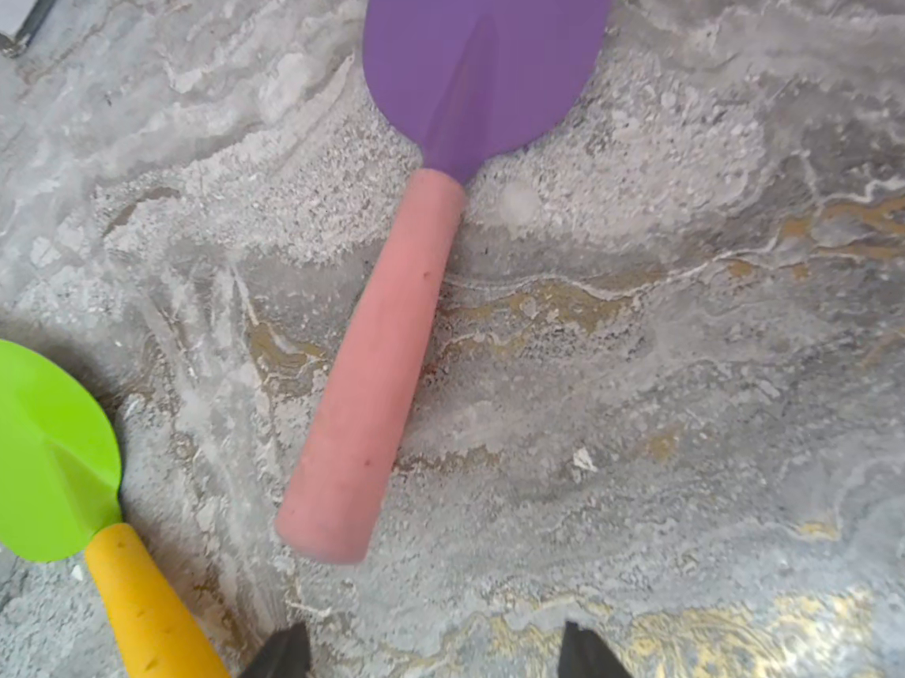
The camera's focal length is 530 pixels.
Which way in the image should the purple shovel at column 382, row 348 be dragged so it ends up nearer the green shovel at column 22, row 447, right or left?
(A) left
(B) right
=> (A)
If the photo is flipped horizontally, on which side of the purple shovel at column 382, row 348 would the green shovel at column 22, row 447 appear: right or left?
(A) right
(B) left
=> (A)
